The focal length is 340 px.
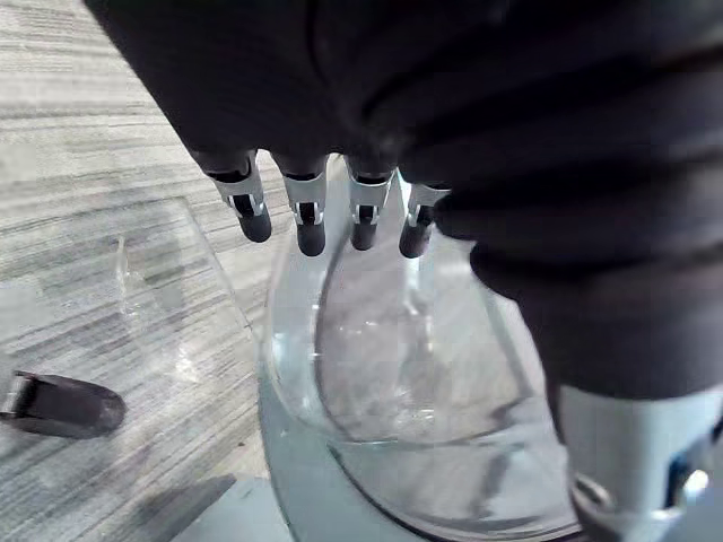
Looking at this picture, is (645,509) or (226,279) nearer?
(645,509)

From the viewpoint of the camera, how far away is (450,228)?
77mm

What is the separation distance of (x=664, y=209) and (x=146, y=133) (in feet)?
2.40

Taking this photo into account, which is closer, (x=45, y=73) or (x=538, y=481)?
(x=538, y=481)

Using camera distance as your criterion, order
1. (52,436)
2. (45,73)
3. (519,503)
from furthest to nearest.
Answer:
1. (45,73)
2. (52,436)
3. (519,503)

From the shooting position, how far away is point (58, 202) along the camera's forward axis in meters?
0.48

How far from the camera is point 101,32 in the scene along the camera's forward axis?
56.5cm

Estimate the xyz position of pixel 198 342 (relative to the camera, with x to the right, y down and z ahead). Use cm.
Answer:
(-29.6, 10.3, 58.7)

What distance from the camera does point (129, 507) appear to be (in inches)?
18.71

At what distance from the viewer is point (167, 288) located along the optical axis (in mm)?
567

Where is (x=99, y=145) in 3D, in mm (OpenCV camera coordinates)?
(-425, -216, 536)

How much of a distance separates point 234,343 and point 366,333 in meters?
0.42

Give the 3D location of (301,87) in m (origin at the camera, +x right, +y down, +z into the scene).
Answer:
(-0.015, -0.041, 0.071)

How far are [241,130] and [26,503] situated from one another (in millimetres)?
586

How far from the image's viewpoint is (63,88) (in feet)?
1.68

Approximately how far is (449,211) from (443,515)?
0.23 m

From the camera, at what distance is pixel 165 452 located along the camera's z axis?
1.712ft

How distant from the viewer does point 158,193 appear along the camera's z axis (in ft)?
1.92

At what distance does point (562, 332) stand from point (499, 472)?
0.19 meters

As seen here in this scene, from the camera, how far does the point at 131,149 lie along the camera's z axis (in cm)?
56.8

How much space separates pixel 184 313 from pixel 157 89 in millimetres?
576

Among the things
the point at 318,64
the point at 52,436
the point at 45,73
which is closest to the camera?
the point at 318,64

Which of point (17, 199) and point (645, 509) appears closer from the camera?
point (645, 509)
